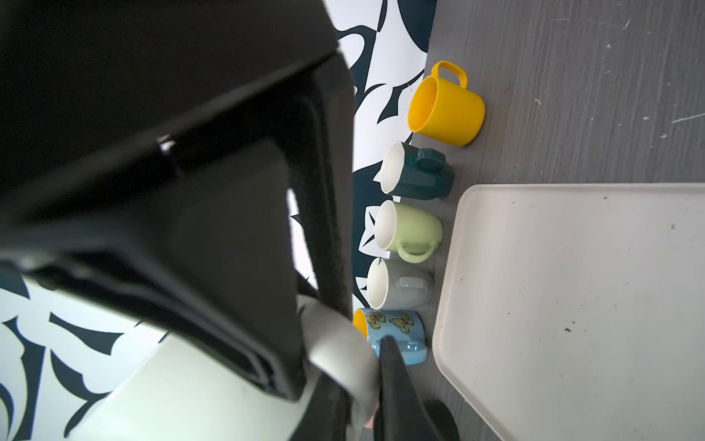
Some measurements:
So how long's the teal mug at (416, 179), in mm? ~128 mm
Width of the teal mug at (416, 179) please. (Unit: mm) ~79 mm
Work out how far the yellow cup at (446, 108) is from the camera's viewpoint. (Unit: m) ~0.366 m
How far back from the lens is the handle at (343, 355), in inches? ~2.9 in
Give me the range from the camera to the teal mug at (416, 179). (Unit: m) ~0.401 m
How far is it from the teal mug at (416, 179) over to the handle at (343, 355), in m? ~0.353 m
